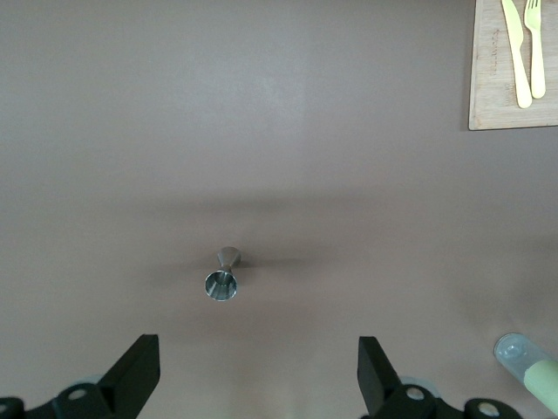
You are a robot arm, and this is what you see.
Along the gripper's pointing direction, how far is the fingertip plane from the jigger at (220, 283) in millimeters? Answer: 330 mm
